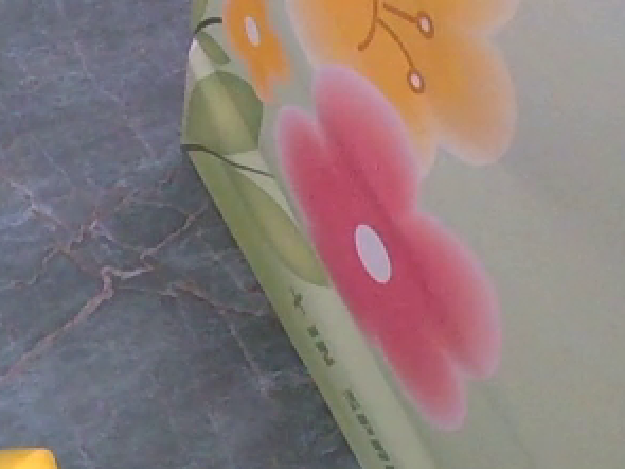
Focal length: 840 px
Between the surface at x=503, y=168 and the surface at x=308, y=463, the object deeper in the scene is the surface at x=308, y=463.
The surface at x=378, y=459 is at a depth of 8.6 inches.
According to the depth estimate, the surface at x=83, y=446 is 8.8 inches from the camera.
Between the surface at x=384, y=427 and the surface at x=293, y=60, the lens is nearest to the surface at x=293, y=60.
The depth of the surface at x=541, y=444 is 5.4 inches.
